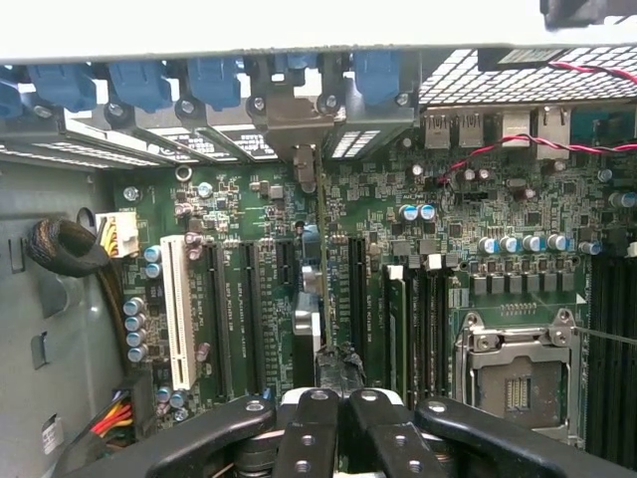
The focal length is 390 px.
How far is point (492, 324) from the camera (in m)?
0.232
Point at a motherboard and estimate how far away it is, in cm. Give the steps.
Position in the image: (443, 278)
Endpoints: (123, 265), (590, 286)
Apparent size = sqrt((590 - 123)^2 + (286 - 265)^2) = 467 px
Physical size: about 27.4 cm
Distance = focal length * physical size / apparent size = 390 * 27.4 / 467 = 22.9 cm
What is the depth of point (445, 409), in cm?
10.0
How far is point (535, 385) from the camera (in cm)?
23.4
